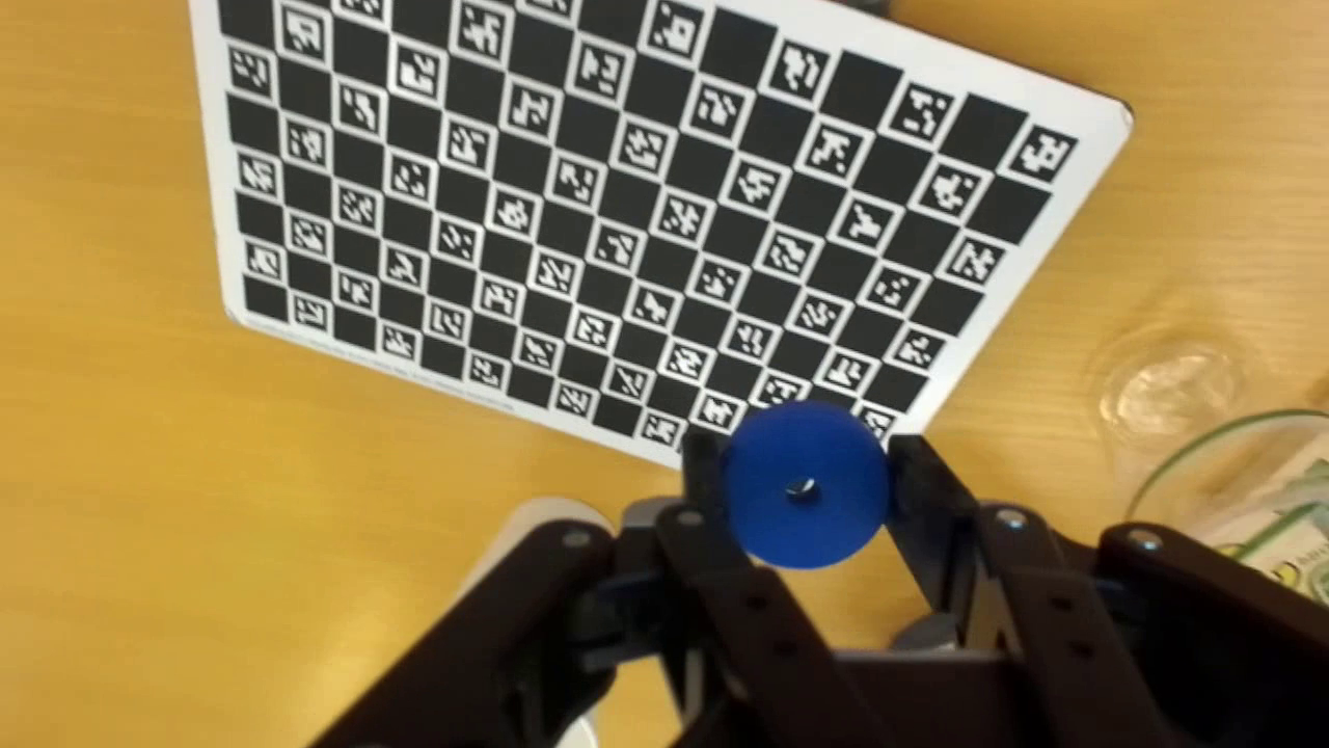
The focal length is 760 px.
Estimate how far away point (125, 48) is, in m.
0.285
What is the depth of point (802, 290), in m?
0.282
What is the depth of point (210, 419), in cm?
38.5
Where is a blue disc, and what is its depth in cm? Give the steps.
Position in the image: (805, 441)
Edge pixels: (805, 401), (805, 569)
Size in pixels = 569 - 401 = 168 px
Actual size: about 3.7 cm
Depth = focal length * actual size / size in pixels = 760 * 3.7 / 168 = 16.7 cm
